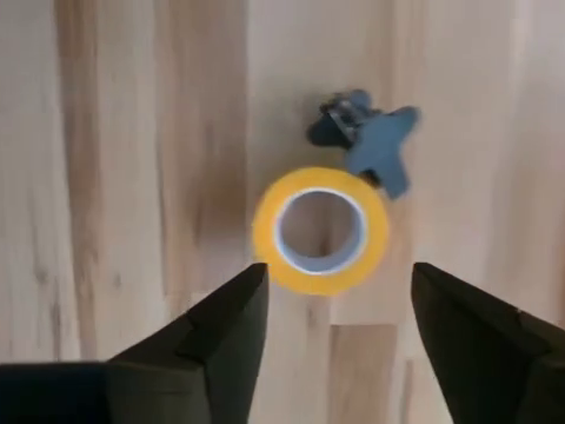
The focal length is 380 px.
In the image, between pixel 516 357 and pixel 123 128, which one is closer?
pixel 516 357

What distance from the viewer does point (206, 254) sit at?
20.1cm

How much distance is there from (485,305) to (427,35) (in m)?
0.156

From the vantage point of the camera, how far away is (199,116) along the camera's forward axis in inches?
7.49

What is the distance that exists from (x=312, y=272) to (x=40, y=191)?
13.9 centimetres

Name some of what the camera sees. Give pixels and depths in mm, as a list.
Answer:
- dark claw-shaped staple remover (372, 144): 152 mm
- yellow tape roll (321, 278): 177 mm

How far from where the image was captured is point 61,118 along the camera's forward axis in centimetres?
19.0

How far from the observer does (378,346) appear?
210mm

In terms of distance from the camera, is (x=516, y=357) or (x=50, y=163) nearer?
(x=516, y=357)

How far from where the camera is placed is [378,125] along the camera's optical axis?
148mm

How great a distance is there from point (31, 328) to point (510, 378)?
225 millimetres

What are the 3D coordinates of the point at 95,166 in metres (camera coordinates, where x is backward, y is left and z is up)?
(-0.194, 0.091, 0.022)

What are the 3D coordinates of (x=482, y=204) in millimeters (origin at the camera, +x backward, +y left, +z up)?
(-198, -107, 4)

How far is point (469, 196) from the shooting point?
0.197 m

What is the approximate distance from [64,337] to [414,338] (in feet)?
0.619

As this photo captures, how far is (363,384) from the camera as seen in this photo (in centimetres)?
21.3

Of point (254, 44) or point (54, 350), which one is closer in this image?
point (254, 44)

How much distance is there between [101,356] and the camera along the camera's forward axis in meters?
0.210
